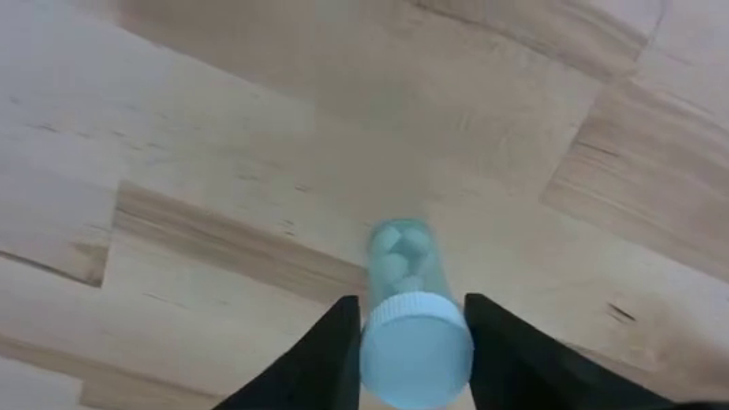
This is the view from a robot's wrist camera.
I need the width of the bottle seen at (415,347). around 2.0 centimeters
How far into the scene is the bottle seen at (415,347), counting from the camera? around 9.4 centimeters
